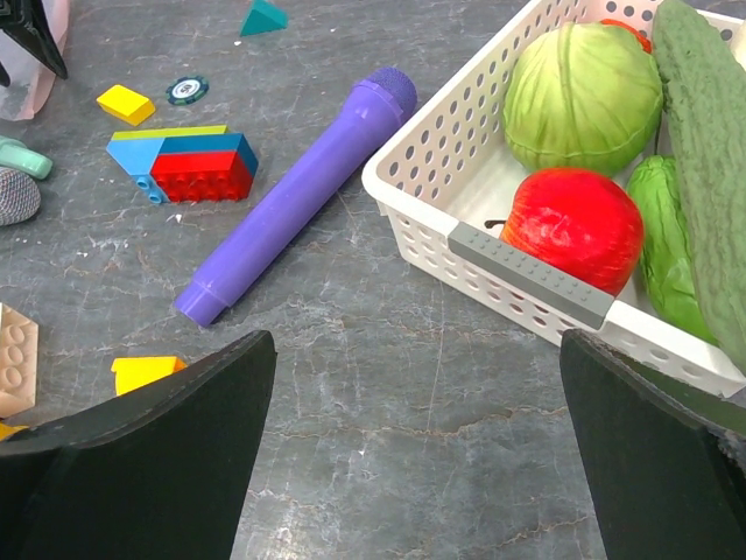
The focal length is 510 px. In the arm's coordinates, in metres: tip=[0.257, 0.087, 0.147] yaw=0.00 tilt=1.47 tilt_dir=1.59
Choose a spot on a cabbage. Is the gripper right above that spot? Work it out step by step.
Cabbage: pixel (583, 90)
Where the gripper would land: (450, 458)
Error right in the image ≈ 0.087 m
Error up in the image ≈ 0.183 m
Image right, in the arm's axes = (cos(yaw), sin(yaw)) = (cos(0.00), sin(0.00)) = (1.000, 0.000)
Image up, in the arm's axes = (-sin(yaw), cos(yaw)) = (0.000, 1.000)
Move = error right × image right + error up × image up = 0.087 × (1.000, 0.000) + 0.183 × (0.000, 1.000) = (0.087, 0.183) m
New position = tip + move = (0.257, 0.087) + (0.087, 0.183) = (0.344, 0.270) m
Distance to move = √(0.087² + 0.183²) = 0.203 m
Lined up (within 0.02 m)? 0.203 ≥ 0.02, so no
